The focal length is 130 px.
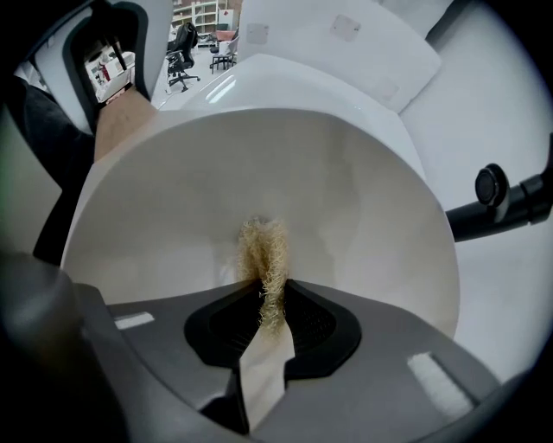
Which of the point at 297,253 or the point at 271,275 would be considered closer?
the point at 271,275

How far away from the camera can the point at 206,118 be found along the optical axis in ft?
0.411

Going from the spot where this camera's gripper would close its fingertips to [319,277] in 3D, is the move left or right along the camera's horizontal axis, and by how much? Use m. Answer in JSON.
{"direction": "right", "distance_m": 0.048}

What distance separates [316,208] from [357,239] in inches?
2.09

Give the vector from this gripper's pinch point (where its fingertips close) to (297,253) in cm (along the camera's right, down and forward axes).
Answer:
(2.6, -2.0, 1.4)

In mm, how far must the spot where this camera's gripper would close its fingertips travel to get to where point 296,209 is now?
67

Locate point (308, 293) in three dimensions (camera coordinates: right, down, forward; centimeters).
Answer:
(1.9, 4.7, 7.3)

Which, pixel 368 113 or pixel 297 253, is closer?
pixel 297 253

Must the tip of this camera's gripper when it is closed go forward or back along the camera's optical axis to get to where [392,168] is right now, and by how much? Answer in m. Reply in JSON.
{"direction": "forward", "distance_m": 0.055}

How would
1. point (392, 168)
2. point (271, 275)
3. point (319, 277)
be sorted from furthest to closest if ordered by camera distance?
point (392, 168) > point (319, 277) > point (271, 275)

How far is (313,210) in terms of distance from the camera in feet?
0.391

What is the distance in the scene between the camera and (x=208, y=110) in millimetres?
125

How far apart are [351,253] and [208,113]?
0.230 m

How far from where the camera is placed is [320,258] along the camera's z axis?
0.121 meters

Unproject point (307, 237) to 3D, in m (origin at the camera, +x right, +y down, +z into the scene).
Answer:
(0.028, 0.019, 0.122)

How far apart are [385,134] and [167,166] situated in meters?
0.357

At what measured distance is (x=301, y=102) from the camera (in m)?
0.172

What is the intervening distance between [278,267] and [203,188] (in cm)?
10.4

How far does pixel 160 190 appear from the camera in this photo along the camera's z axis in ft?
0.364

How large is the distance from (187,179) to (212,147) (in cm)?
4.5

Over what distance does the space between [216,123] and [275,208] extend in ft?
0.423

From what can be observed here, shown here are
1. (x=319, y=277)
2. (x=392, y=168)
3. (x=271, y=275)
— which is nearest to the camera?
(x=271, y=275)

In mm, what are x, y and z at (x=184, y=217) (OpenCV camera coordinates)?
(-91, 0, 112)

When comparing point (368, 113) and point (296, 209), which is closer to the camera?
point (296, 209)

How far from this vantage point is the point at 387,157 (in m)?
0.168

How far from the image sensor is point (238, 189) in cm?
12.2

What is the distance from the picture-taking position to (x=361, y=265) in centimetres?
11.7
